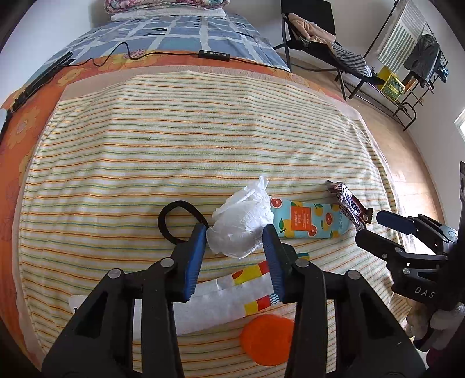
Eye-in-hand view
(1) Determine whether the spot at pixel <146, 199> is positioned at a distance of less than 20 cm from the camera.
a) No
b) Yes
Solution: b
(2) Camera-wise, the crumpled white tissue at <242, 224> or the spot at pixel <183, 172>, which is closer?
a) the crumpled white tissue at <242, 224>
b) the spot at pixel <183, 172>
Solution: a
(3) hey which is further back, the spot at pixel <195, 246> or the spot at pixel <242, 73>
a) the spot at pixel <242, 73>
b) the spot at pixel <195, 246>
Solution: a
(4) Find the distance between the spot at pixel <248, 106> and the camera.
a) 21.9 cm
b) 5.8 cm
c) 42.7 cm
d) 11.2 cm
Solution: a
(5) What distance separates the spot at pixel <228, 264> from the camera?
a) 13.1 cm
b) 9.0 cm
Solution: a
(6) Distance of the spot at pixel <370, 161> from the lens?
a) 26.3 cm
b) 16.8 cm
c) 41.2 cm
Solution: a
(7) Tell me how far it is between the spot at pixel <370, 161> and the spot at pixel <228, 264>.
a) 31.3 cm
b) 45.2 cm
c) 21.6 cm
Solution: a
(8) Can you estimate how far the spot at pixel <195, 246> is from the crumpled white tissue at <242, 224>?
a) 0.5 cm
b) 1.8 cm
c) 3.4 cm
d) 0.9 cm
Solution: c
